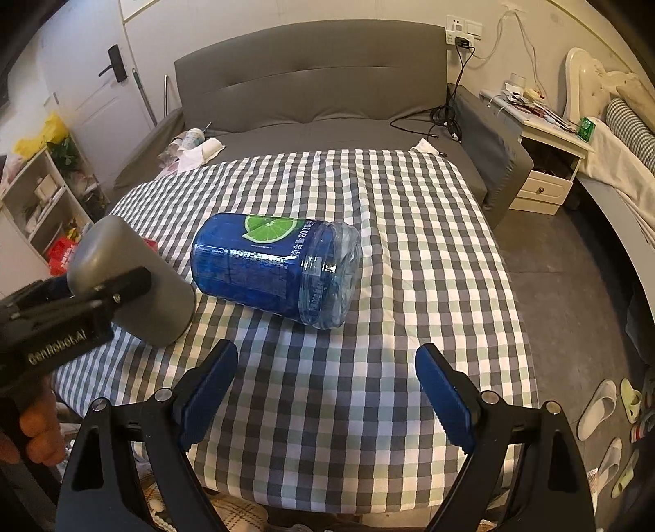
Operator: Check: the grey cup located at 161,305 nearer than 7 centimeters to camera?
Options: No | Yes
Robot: No
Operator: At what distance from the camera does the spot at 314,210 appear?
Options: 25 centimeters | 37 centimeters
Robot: 25 centimeters
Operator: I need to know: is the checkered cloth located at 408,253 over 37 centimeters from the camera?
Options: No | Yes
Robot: No
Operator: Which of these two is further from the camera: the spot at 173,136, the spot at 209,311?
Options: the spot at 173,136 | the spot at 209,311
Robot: the spot at 173,136
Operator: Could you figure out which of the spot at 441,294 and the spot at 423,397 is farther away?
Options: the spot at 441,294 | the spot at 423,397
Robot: the spot at 441,294
